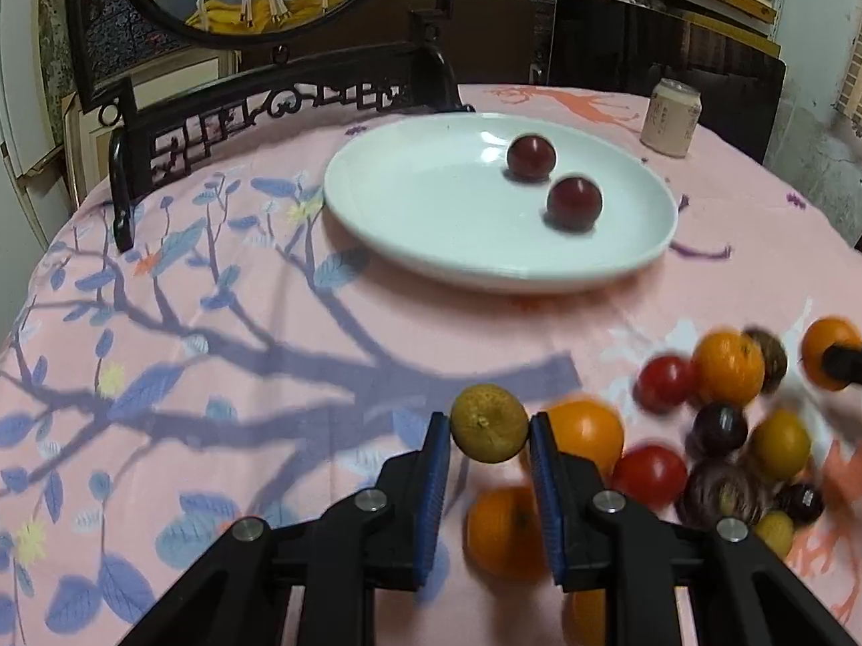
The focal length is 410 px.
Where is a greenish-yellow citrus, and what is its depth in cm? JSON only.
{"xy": [489, 423], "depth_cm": 11.5}
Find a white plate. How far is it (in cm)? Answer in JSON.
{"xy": [421, 209], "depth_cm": 28.5}
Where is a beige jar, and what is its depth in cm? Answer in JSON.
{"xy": [670, 117], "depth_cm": 41.4}
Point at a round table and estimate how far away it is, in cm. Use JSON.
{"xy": [221, 363], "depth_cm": 18.1}
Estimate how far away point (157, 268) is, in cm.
22.7
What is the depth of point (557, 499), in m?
0.080
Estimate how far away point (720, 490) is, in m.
0.142
